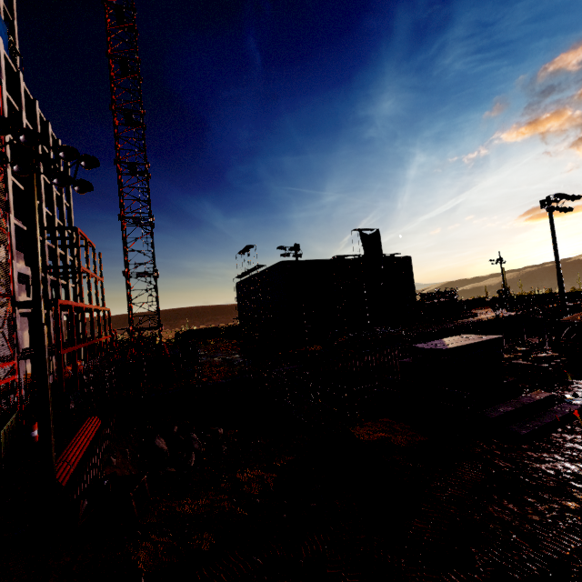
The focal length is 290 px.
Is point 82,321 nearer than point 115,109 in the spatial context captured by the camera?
No

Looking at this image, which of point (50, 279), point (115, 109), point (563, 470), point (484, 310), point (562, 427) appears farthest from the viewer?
point (484, 310)

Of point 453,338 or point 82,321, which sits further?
point 82,321

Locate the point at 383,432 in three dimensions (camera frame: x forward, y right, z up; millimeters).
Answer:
(11609, 3682, -5641)

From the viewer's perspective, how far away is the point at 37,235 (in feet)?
29.5

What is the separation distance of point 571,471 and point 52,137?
5733 cm

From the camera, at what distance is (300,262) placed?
4128cm

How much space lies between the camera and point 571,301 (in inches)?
2302

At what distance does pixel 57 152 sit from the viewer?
903 centimetres

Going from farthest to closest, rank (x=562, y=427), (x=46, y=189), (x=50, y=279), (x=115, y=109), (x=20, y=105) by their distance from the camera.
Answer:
(x=46, y=189)
(x=50, y=279)
(x=20, y=105)
(x=115, y=109)
(x=562, y=427)

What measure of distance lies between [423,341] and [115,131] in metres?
44.6

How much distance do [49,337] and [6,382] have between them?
17.1 metres

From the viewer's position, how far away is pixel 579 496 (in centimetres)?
736

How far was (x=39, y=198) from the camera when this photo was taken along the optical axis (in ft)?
106

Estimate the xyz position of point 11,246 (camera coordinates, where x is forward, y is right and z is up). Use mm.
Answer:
(24672, -23708, 3739)

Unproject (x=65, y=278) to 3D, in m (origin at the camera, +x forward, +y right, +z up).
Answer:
(36.09, -27.92, 1.52)

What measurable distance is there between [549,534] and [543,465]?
3.01 m

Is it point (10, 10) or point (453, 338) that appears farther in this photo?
point (10, 10)

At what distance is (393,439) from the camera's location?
36.7 ft

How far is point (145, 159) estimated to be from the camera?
26.7 metres

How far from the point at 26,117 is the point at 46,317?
81.7 feet

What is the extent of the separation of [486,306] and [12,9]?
99249 millimetres

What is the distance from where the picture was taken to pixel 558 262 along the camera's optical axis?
67.9ft
